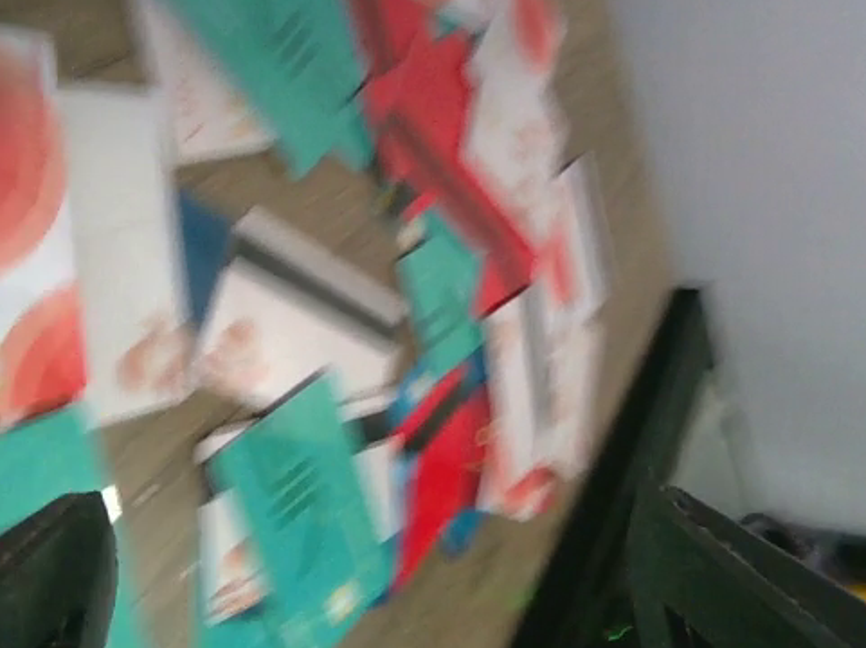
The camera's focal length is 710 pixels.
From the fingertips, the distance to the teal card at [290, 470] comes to 5 inches.
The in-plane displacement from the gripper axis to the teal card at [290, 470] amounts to 1 inch to the left and 3 inches down.
